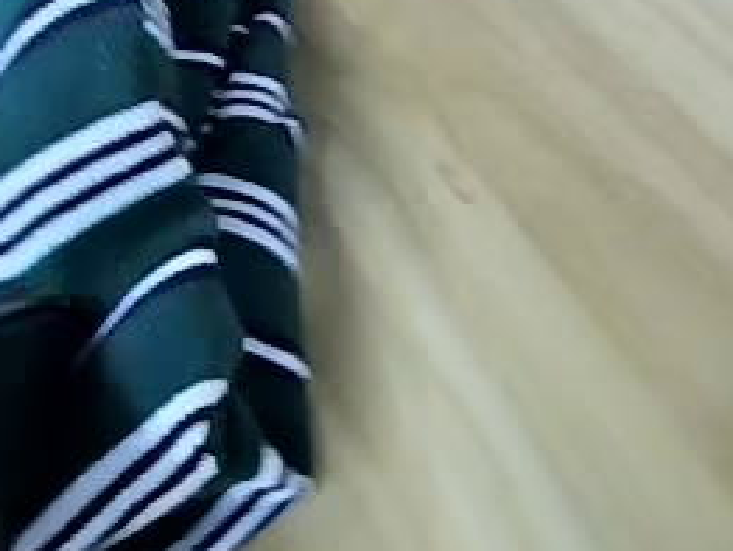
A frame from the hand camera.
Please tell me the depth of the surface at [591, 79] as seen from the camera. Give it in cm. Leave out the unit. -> 14.6
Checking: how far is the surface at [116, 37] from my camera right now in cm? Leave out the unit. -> 12.0
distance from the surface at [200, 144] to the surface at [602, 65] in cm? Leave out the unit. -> 7.1
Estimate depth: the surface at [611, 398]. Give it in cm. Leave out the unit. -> 11.6
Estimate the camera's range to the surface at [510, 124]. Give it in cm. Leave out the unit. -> 14.5
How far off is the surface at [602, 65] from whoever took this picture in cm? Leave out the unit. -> 14.7
